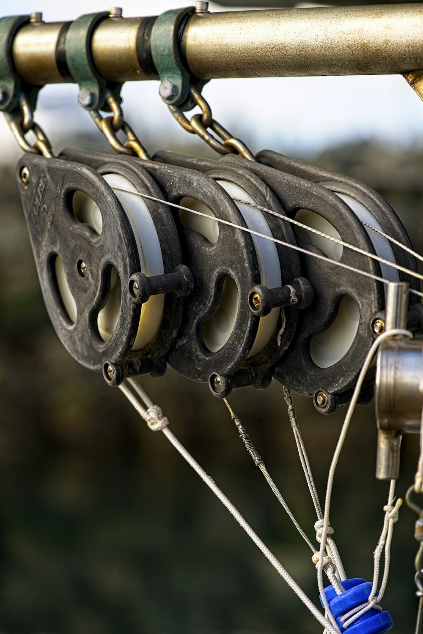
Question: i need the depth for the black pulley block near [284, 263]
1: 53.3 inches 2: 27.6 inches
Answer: 2

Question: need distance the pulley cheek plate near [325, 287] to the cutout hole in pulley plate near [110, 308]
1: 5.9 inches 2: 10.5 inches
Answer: 1

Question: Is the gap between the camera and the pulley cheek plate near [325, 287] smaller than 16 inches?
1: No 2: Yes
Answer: 1

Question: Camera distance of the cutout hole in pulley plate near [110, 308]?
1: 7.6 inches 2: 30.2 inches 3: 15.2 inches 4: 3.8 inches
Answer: 2

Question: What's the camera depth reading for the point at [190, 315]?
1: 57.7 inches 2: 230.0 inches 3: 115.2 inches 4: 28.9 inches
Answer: 4

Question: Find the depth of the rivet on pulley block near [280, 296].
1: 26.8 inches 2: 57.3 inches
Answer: 1

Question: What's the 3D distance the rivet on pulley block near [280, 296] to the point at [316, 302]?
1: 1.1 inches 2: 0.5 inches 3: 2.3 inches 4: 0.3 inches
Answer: 1

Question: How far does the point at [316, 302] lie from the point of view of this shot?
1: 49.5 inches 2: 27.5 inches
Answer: 2

